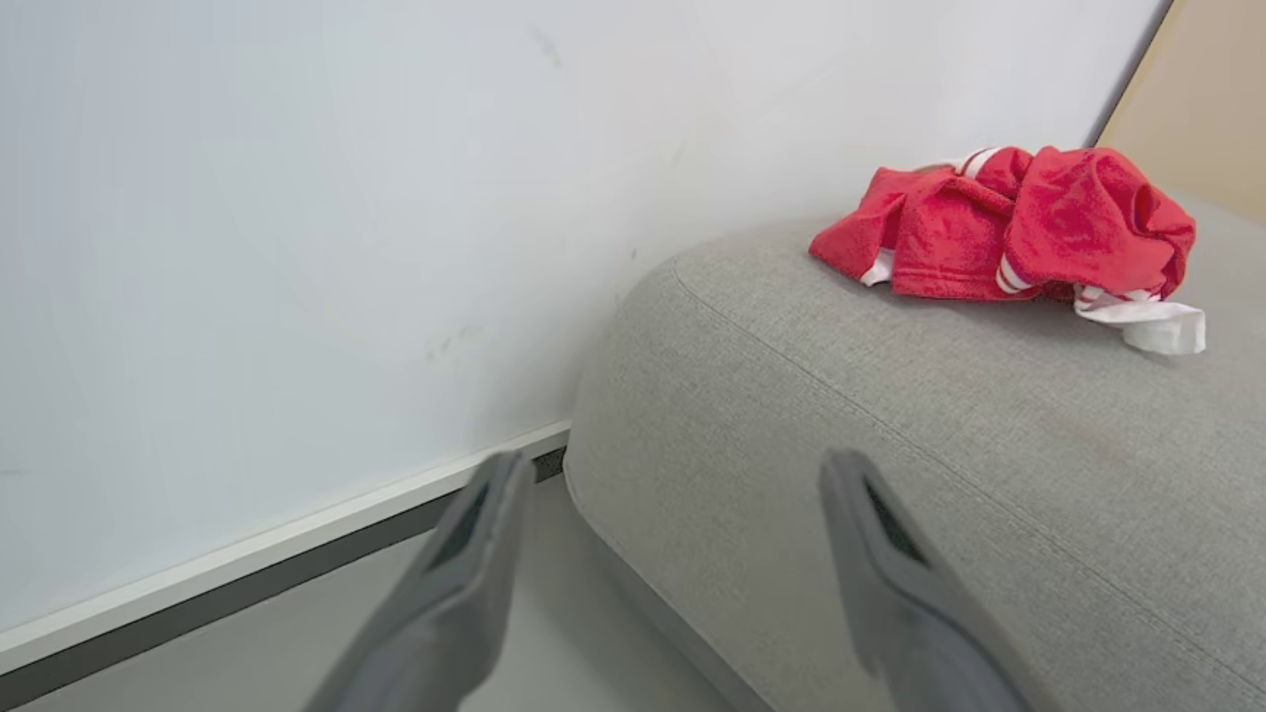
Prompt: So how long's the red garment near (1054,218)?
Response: 22.6 centimetres.

